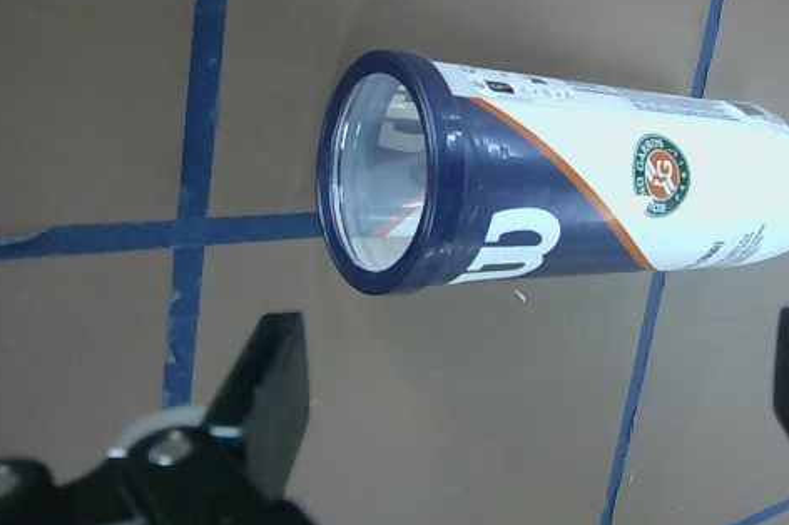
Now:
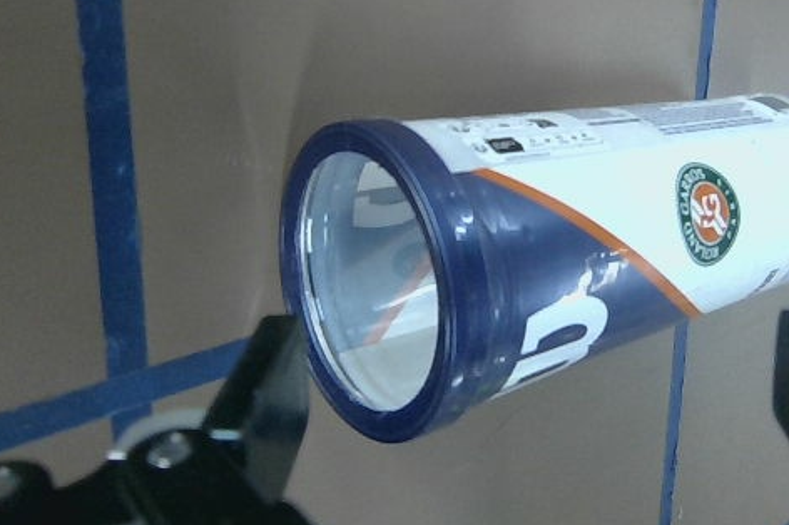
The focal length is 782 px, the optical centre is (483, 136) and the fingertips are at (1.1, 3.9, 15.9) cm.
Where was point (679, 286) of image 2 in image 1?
[626, 227]
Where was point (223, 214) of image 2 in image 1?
[281, 111]
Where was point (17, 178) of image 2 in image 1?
[138, 52]
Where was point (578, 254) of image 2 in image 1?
[542, 177]
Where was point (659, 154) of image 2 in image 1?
[627, 121]
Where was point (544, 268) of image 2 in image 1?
[512, 180]
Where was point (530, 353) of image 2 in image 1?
[492, 243]
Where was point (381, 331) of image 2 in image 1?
[389, 228]
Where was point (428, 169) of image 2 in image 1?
[436, 90]
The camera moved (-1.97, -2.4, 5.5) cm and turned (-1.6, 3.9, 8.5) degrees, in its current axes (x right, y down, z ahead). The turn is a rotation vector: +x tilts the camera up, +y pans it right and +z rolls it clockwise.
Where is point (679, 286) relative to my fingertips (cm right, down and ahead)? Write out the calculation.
In image 1: (626, 227)
Lens distortion: small
Corrected for the turn = (626, 227) rotated by (1.6, -3.9, -8.5) degrees = (582, 186)
Disparity in y = 186 - 286 = -100 px
Pixels from centre = 186 - 136 = 50 px
Depth = (focal length · move down - pixels from centre · move ahead) / disparity = (782 · (-2.4) - 50 · 5.5) / (-100) = (-1876.8 - 275) / (-100) = -2151.8 / (-100) = 21.5 cm
Right of the camera = (x - centre x) · depth / focal length = (679 - 483) · 21.5 / 782 = 5.4 cm
Down from the camera = (y - centre y) · depth / focal length = (286 - 136) · 21.5 / 782 = 4.1 cm
From the fingertips = (right, down, depth) - fingertips = (5.4, 4.1, 21.5) - (1.1, 3.9, 15.9) = (4.3, 0.2, 5.6) cm
Would the fingertips close on that exact spot? no
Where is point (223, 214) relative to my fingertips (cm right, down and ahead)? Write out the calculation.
In image 1: (281, 111)
Lens distortion: small
Corrected for the turn = (281, 111) rotated by (1.6, -3.9, -8.5) degrees = (220, 123)
Disparity in y = 123 - 214 = -91 px
Pixels from centre = 123 - 136 = -13 px
Depth = (focal length · move down - pixels from centre · move ahead) / disparity = (782 · (-2.4) - (-13) · 5.5) / (-91) = (-1876.8 - (-71.5)) / (-91) = -1805.3 / (-91) = 19.8 cm
Right of the camera = (x - centre x) · depth / focal length = (223 - 483) · 19.8 / 782 = -6.6 cm
Down from the camera = (y - centre y) · depth / focal length = (214 - 136) · 19.8 / 782 = 2.0 cm
From the fingertips = (right, down, depth) - fingertips = (-6.6, 2.0, 19.8) - (1.1, 3.9, 15.9) = (-7.7, -1.9, 3.9) cm
Would the fingertips close on that exact spot? no
